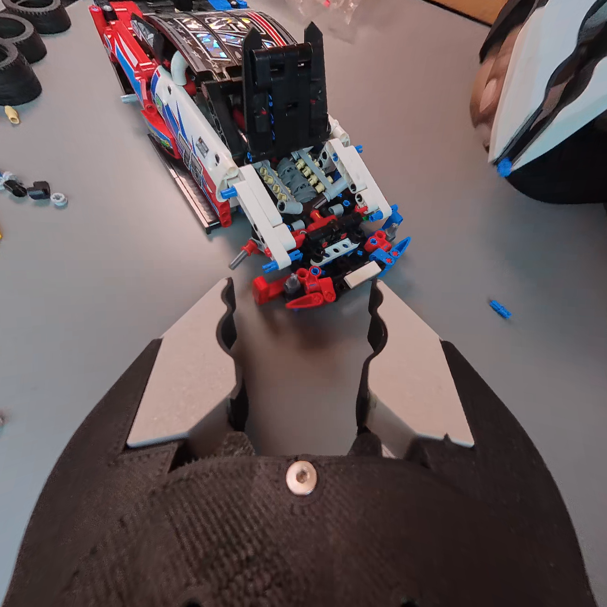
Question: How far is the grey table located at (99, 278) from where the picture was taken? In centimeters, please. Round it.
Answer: 15 cm

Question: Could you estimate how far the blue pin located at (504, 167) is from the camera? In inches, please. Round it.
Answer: 5 in

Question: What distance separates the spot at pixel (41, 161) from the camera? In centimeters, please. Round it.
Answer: 18 cm

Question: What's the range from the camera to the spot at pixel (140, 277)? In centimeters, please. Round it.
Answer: 16 cm

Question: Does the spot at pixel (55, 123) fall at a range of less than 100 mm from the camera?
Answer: nope

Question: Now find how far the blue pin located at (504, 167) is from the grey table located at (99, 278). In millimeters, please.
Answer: 237 mm

